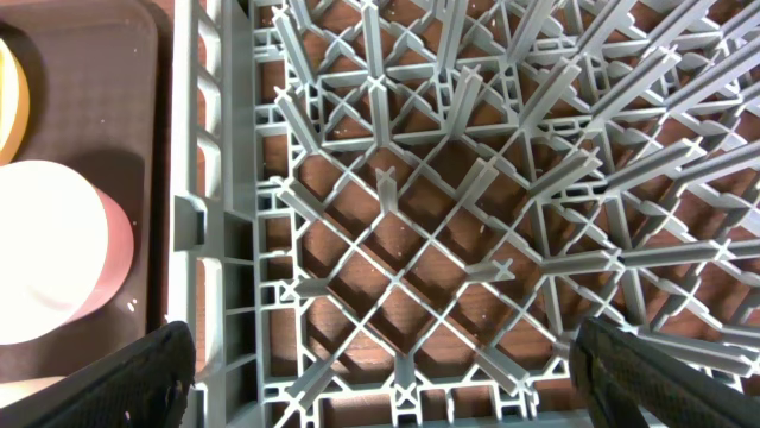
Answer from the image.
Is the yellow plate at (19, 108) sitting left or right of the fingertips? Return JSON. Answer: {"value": "left"}
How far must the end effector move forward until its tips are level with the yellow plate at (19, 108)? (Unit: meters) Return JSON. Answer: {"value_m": 0.240}
